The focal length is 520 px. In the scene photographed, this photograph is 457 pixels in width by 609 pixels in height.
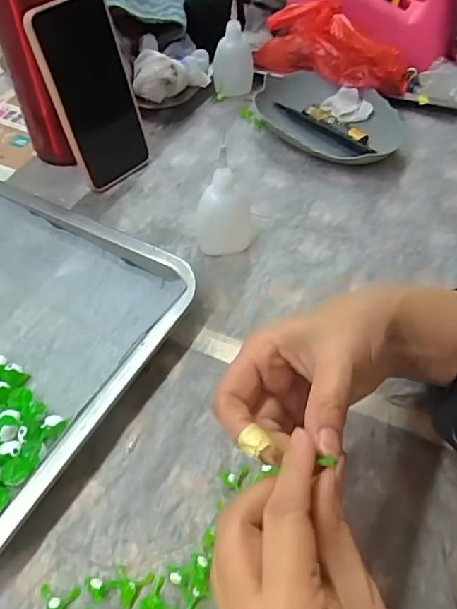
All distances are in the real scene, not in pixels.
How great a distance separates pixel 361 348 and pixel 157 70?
0.40 m

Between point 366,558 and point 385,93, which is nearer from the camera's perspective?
point 366,558

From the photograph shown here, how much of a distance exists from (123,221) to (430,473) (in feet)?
1.02

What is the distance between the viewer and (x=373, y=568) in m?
0.30

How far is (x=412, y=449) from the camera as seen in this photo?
0.34m

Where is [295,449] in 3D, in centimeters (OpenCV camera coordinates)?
(2.9, 6.2, 23.4)

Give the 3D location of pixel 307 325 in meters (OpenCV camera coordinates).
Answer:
(0.042, 0.011, 0.282)

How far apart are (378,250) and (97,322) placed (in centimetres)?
23.6

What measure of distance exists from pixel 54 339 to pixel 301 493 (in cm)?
24.1

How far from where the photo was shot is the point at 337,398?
253 millimetres

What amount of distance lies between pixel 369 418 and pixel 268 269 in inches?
5.66

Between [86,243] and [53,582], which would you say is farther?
[86,243]

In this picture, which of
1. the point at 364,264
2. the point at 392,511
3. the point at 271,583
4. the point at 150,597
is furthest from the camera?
the point at 364,264

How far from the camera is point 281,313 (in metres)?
0.40

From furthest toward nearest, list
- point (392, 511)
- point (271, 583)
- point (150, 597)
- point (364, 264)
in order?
point (364, 264) → point (392, 511) → point (150, 597) → point (271, 583)

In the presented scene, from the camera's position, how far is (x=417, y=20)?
0.57 metres

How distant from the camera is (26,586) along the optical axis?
0.29 metres

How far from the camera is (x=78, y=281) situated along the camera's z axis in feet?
1.38

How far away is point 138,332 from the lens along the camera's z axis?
389mm

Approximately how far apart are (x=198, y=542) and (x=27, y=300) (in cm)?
22.3

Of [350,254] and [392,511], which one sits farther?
[350,254]

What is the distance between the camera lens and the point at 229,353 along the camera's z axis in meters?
0.38

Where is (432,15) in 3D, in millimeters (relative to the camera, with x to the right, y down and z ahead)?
(224, -319, 564)
